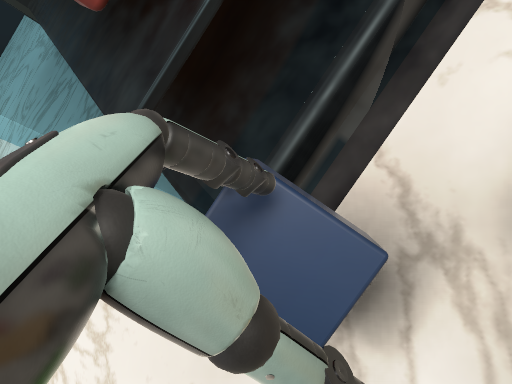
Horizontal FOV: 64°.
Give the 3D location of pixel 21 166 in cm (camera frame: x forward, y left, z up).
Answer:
(7.3, 4.1, 0.4)

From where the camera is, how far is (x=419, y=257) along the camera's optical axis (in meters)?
0.233

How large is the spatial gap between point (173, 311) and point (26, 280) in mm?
29

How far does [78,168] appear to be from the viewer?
77 mm

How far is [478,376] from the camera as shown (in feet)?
0.631

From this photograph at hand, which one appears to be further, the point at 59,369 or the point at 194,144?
the point at 59,369

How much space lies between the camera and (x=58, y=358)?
0.062 metres

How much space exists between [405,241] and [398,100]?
0.338 ft

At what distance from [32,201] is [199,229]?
30mm

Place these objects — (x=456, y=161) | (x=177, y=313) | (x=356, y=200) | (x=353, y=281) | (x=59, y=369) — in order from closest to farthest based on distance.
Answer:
1. (x=177, y=313)
2. (x=353, y=281)
3. (x=456, y=161)
4. (x=356, y=200)
5. (x=59, y=369)

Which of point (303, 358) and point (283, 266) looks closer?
point (303, 358)

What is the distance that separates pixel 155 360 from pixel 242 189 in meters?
0.258

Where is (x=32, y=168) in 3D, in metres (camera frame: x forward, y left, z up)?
(0.072, 0.039, 0.004)

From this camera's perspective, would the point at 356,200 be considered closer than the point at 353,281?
No

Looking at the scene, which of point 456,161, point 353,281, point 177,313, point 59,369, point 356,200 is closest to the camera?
point 177,313

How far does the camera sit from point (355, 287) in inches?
8.04

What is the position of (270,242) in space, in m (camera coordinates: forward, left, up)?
(0.206, -0.007, -0.025)

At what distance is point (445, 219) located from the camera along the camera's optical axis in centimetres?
23.2

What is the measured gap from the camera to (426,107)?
0.269 metres

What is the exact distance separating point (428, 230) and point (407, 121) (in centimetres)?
7.9

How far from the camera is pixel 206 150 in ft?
0.452

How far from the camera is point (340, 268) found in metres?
0.204

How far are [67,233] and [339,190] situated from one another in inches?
9.59
